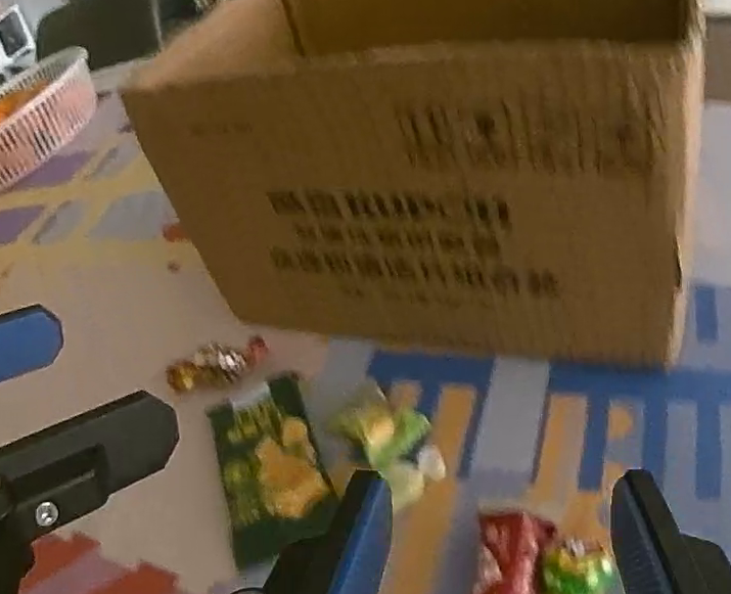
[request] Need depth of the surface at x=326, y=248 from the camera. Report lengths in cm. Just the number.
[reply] 27
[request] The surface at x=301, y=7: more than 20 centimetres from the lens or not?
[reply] yes
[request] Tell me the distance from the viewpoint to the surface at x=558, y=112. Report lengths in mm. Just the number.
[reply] 175
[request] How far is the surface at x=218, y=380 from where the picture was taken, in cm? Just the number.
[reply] 32
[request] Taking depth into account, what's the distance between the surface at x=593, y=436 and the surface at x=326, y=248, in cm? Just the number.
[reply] 14
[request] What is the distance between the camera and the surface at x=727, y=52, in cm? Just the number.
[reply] 43
